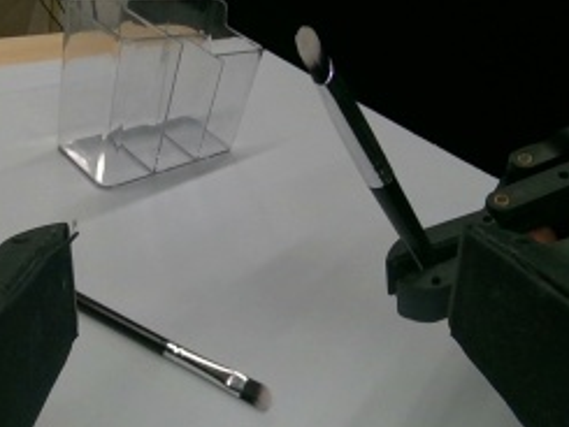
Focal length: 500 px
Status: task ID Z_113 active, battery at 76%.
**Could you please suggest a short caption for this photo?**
Robot gripper at a tabletop workspace

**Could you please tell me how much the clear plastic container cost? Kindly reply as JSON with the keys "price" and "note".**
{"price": null, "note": "The cost can't be told from the photo."}

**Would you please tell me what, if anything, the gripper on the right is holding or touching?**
It is holding a brush with a dark handle and pale bristle tip.

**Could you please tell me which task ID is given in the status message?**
Z_113

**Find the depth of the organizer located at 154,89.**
Maybe 292 mm.

